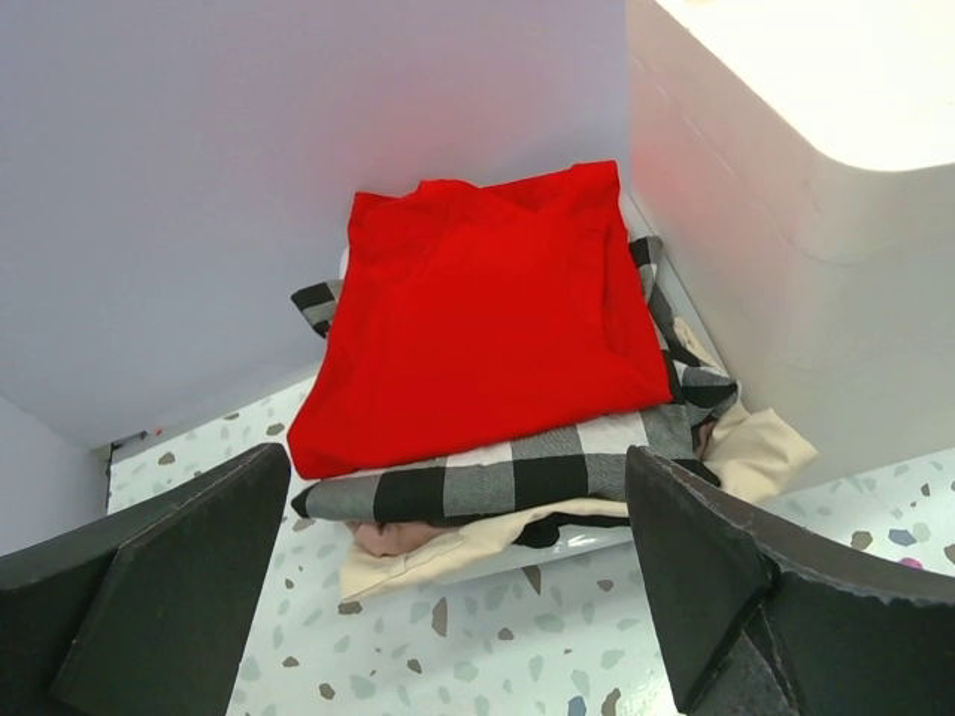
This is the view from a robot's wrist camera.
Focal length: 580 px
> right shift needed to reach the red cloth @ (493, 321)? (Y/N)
Y
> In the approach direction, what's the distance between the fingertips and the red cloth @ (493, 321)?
About 22.8 cm.
